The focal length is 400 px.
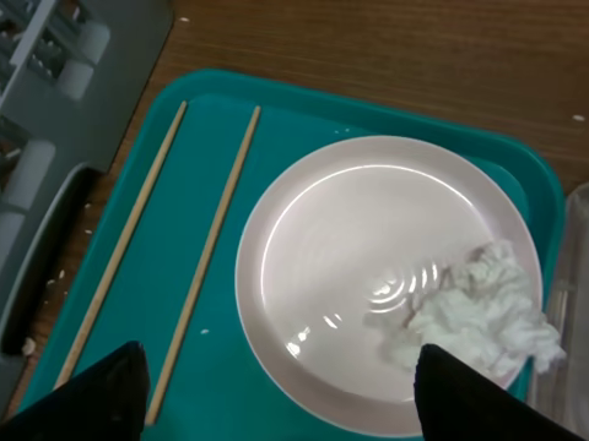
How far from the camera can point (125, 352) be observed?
0.278ft

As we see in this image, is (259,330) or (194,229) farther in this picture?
(194,229)

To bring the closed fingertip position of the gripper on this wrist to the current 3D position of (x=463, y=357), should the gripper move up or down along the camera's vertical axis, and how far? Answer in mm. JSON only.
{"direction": "down", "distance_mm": 47}

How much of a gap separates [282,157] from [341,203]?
0.193ft

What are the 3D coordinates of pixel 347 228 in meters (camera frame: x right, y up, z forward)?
(0.036, -0.005, 0.276)

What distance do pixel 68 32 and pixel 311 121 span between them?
0.588 ft

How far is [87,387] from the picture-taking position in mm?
69

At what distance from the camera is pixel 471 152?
0.277 m

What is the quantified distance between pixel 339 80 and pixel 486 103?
109 millimetres

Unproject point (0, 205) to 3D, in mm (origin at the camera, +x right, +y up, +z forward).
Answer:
(-193, 10, 252)

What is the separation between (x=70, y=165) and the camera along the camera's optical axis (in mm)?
291

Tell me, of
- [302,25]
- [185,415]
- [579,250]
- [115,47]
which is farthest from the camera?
[302,25]

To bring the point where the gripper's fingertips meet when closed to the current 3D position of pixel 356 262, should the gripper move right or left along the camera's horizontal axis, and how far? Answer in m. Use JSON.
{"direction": "right", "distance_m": 0.045}

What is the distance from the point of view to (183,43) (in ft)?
1.127

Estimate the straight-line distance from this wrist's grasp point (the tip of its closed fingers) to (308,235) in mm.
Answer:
184

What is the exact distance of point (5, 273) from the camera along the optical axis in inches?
10.38

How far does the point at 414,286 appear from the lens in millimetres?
262

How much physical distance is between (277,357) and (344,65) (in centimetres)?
22.4

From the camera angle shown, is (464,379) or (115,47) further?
(115,47)

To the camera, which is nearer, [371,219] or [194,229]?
[371,219]

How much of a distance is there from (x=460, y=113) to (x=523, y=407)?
264 mm

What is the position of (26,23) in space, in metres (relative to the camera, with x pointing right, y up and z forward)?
(-0.239, 0.176, 0.342)

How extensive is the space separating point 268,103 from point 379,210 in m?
0.120

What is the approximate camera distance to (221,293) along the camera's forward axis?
283 millimetres

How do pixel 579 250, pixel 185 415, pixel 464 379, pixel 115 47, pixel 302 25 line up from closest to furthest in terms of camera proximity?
pixel 464 379 → pixel 579 250 → pixel 185 415 → pixel 115 47 → pixel 302 25

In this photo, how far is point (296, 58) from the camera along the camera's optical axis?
32.2 cm

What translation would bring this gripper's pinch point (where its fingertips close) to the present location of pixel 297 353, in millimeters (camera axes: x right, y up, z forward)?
(6, -53, 166)
